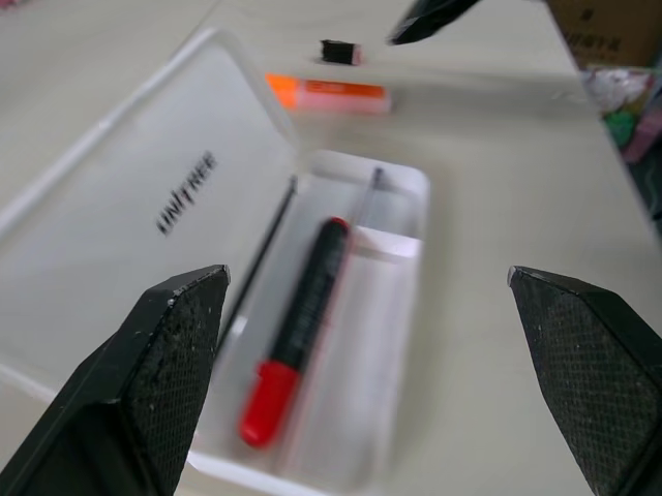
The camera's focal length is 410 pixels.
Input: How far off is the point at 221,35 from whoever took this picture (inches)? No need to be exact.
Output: Approximately 9 inches.
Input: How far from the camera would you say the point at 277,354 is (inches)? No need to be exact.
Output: It's about 7 inches away.
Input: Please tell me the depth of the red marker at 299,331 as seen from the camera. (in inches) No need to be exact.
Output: Its depth is about 7 inches.
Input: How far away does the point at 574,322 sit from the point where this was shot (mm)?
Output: 75 millimetres.
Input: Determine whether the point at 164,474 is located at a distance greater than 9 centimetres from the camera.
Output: Nope
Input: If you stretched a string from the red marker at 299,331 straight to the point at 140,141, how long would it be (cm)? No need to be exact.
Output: That's roughly 11 centimetres.
